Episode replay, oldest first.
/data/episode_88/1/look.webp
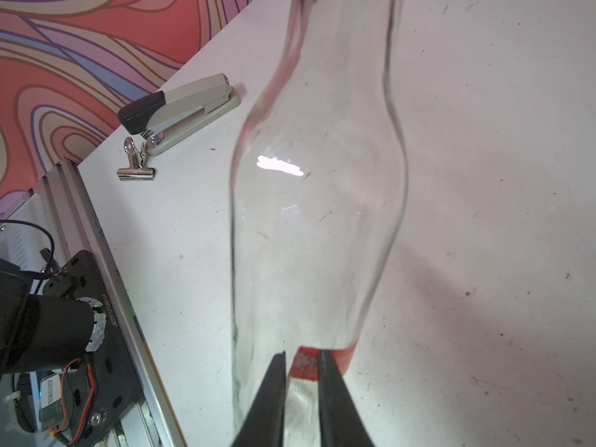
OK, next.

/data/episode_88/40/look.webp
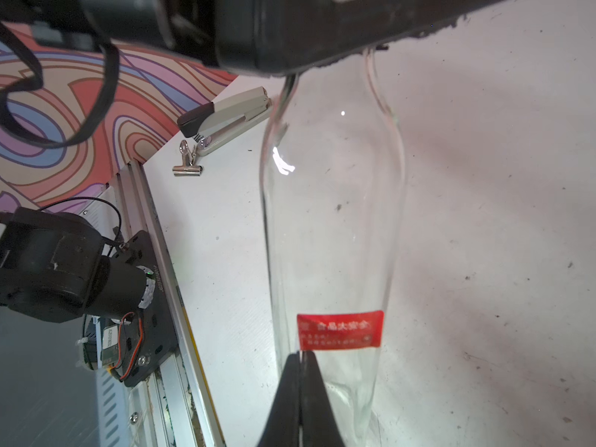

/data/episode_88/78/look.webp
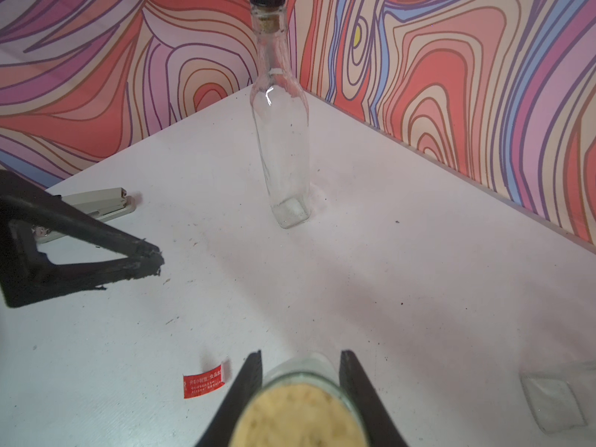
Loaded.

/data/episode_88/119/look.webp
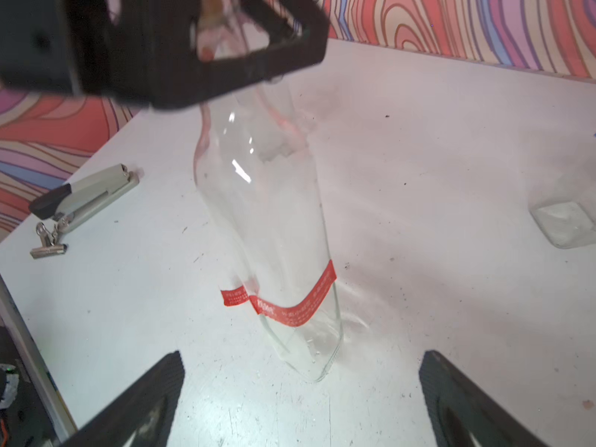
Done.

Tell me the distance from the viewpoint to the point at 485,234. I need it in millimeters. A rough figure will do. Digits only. 285
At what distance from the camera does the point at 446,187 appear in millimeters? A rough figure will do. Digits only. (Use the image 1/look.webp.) 226
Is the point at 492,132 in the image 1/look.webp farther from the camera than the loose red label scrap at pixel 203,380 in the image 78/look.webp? No.
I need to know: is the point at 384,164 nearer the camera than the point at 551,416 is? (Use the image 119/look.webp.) No.
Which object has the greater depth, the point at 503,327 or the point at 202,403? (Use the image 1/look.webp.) point at 202,403
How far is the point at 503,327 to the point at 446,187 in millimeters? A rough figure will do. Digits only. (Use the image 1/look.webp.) 113
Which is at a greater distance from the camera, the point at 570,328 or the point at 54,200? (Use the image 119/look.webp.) point at 54,200
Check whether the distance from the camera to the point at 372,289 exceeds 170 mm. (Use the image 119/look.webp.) Yes.
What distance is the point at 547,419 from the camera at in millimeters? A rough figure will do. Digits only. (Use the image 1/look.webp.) 154
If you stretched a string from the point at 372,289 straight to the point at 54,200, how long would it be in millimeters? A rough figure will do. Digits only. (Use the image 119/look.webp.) 497
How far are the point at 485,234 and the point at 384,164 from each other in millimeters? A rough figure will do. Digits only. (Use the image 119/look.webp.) 150
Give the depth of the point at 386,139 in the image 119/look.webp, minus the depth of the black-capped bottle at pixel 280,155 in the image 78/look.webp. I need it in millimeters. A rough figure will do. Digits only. 83
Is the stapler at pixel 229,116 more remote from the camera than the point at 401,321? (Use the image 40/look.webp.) Yes.
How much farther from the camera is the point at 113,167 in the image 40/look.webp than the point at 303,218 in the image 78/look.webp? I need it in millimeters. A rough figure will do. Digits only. 116
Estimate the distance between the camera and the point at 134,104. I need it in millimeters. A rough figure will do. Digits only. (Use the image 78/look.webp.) 547
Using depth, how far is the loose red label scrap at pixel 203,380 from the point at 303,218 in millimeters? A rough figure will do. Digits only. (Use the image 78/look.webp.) 242
